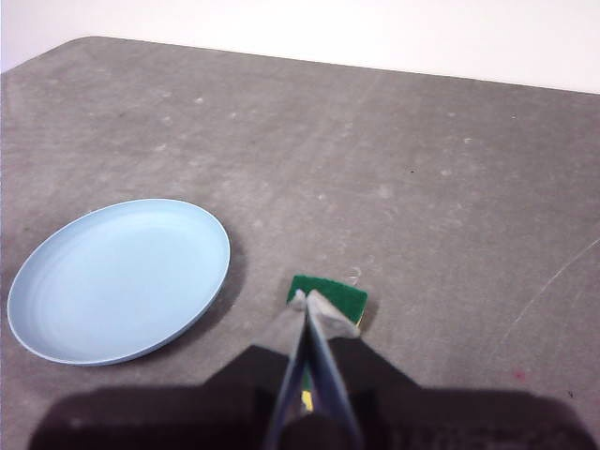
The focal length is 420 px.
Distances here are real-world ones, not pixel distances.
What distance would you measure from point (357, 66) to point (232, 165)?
1.173ft

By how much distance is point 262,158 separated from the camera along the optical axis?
1.863 ft

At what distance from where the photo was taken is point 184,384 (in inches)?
13.31

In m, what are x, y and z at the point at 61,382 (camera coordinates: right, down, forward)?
(-0.199, 0.128, 0.343)

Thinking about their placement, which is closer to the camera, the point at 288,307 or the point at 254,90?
the point at 288,307

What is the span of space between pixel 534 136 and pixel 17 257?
0.65 metres

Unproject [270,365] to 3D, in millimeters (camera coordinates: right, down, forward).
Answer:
(-8, 29, 87)

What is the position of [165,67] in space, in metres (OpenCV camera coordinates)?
(-0.268, -0.294, 0.800)

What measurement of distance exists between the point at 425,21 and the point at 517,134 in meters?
0.25

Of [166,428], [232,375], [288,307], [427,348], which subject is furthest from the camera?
[427,348]

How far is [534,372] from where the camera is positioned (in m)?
0.33

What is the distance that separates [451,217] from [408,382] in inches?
16.31

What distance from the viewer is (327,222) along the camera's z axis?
47.1cm

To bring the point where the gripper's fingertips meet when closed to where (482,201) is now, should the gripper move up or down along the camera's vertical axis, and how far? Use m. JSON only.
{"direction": "up", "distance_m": 0.056}

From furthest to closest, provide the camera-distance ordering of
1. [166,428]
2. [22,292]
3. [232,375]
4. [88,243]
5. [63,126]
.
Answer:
[63,126] > [88,243] > [22,292] > [232,375] > [166,428]

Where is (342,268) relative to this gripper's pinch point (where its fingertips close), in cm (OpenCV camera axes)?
(3.4, 1.5, 29.7)

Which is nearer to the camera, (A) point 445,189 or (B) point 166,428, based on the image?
(B) point 166,428

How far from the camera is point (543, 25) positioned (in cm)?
62.8

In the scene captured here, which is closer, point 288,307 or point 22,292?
point 288,307

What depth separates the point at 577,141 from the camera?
56.8 cm

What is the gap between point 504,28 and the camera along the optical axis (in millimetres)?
650

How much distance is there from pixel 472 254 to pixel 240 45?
63.6 cm

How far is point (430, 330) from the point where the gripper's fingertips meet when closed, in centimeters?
27.1

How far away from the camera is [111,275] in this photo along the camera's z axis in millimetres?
419

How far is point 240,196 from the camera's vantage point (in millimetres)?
511

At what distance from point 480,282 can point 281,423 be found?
35.9 cm

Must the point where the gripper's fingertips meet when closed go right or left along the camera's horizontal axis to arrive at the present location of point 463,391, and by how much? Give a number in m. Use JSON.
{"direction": "right", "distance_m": 0.020}
